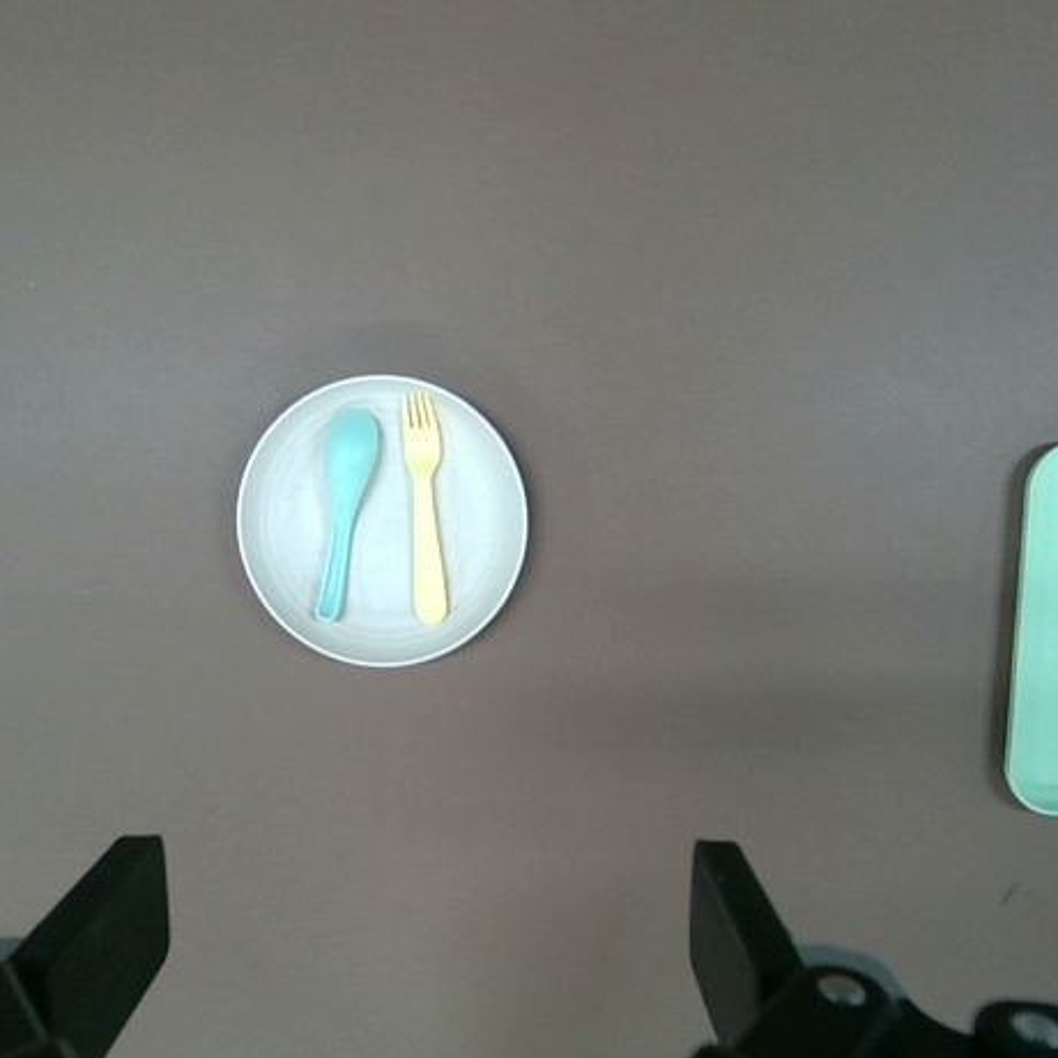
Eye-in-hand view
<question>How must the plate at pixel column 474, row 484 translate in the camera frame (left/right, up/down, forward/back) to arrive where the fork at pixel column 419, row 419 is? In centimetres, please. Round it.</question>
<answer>4 cm left, then 4 cm up, then 1 cm back</answer>
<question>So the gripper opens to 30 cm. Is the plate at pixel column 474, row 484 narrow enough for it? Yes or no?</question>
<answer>yes</answer>
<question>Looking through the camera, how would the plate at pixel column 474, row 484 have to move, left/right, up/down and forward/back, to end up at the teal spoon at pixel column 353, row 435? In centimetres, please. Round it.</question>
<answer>8 cm left, then 3 cm up, then 1 cm back</answer>
